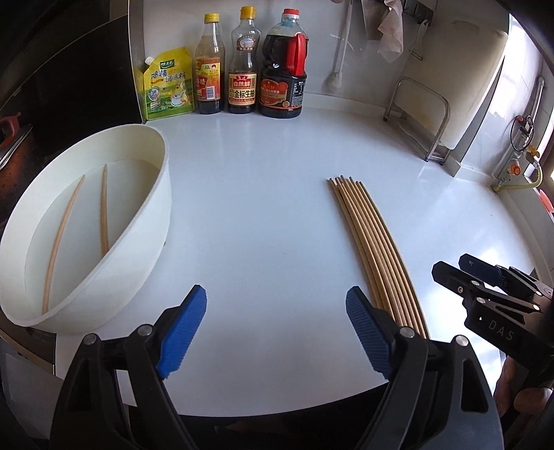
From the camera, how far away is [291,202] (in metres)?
0.263

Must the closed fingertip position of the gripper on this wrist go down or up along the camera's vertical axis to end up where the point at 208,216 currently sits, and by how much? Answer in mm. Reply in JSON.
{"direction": "up", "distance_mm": 53}

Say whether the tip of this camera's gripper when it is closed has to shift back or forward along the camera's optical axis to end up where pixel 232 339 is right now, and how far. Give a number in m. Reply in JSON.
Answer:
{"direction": "forward", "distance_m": 0.030}

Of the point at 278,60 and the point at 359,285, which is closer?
the point at 359,285

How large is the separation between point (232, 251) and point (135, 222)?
107mm

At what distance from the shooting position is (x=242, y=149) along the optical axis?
0.329m

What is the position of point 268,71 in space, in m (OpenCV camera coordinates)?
(-0.017, -0.334, 0.346)

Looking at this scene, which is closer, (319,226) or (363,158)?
(319,226)

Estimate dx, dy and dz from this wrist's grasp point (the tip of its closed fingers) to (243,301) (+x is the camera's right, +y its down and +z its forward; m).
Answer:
(-0.029, 0.028, 0.052)

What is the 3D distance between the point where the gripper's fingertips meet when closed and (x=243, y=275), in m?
0.074

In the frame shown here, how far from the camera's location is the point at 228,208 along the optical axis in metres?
0.247

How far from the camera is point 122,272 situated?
0.412 feet

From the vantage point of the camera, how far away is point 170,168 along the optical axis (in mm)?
288

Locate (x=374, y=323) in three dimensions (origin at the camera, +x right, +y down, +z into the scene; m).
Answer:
(0.041, 0.039, 0.077)

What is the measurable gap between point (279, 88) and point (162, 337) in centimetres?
45.0

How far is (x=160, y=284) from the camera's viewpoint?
0.181 meters

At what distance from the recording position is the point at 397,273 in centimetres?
20.7

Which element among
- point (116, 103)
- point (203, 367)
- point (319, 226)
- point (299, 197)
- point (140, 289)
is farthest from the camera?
point (116, 103)

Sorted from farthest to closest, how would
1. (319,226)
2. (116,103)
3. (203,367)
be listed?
(116,103), (319,226), (203,367)

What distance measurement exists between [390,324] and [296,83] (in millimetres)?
448

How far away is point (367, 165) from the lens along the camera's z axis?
0.341 meters

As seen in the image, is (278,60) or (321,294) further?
(278,60)

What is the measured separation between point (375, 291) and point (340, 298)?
0.135 feet

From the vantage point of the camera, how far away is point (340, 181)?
298 millimetres

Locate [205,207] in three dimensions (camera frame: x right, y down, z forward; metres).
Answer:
(-0.086, -0.030, 0.245)

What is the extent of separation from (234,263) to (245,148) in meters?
0.213

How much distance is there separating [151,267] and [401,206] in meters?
0.339
